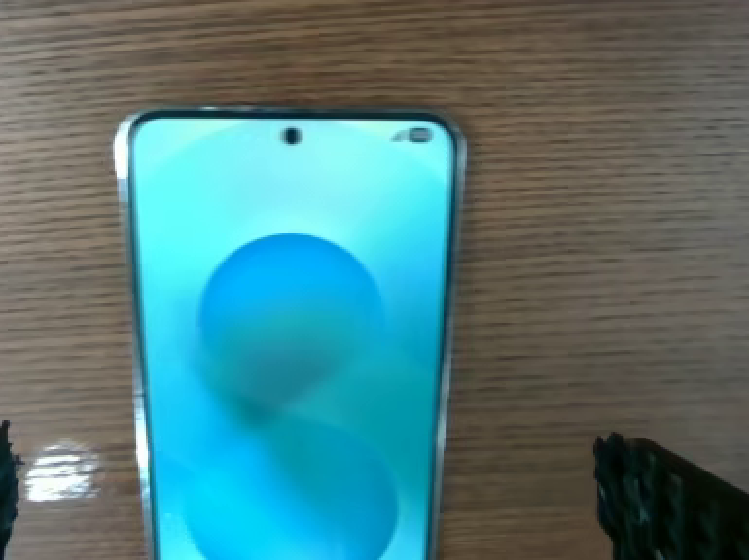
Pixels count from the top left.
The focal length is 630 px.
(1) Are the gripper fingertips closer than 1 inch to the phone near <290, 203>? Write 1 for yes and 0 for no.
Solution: 0
